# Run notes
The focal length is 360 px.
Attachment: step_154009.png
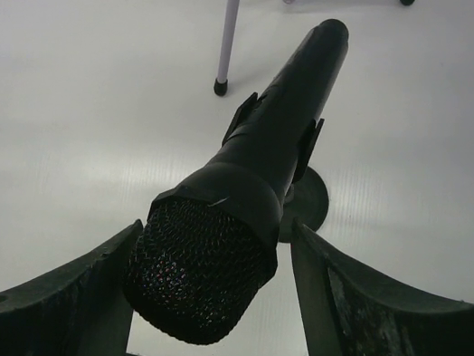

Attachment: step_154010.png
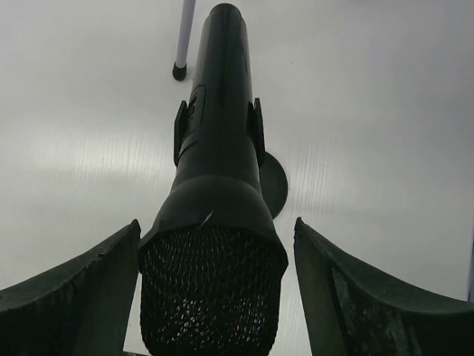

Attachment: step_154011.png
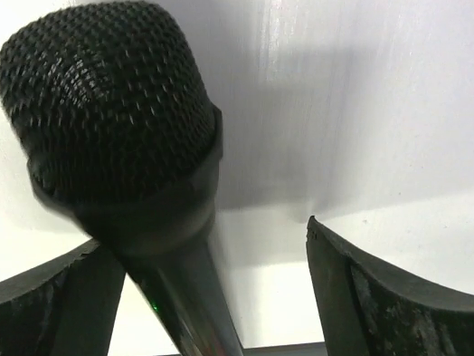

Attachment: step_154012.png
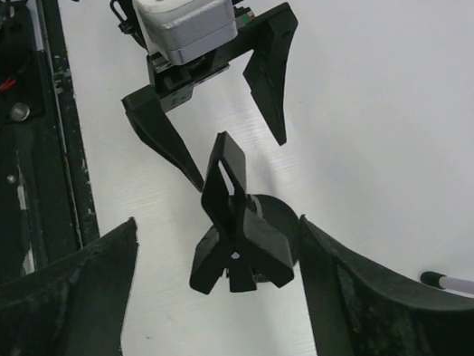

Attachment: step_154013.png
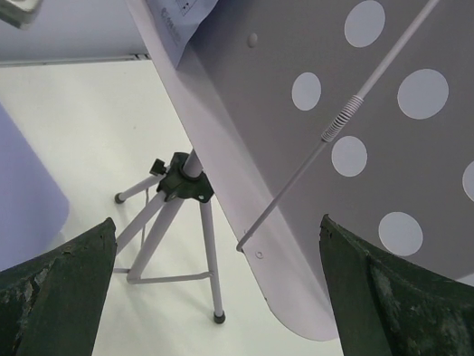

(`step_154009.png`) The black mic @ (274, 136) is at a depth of 155 mm.
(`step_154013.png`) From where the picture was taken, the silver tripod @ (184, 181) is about 364 mm away.
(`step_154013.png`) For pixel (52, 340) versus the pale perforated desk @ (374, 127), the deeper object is the pale perforated desk @ (374, 127).
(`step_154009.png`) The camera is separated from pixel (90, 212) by 526 mm.
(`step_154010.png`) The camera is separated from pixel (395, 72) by 483 mm.
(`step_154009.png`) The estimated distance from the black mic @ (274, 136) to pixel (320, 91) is 63 mm.
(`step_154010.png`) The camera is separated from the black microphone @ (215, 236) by 99 mm.
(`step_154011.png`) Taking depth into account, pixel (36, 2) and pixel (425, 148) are 137 mm apart.
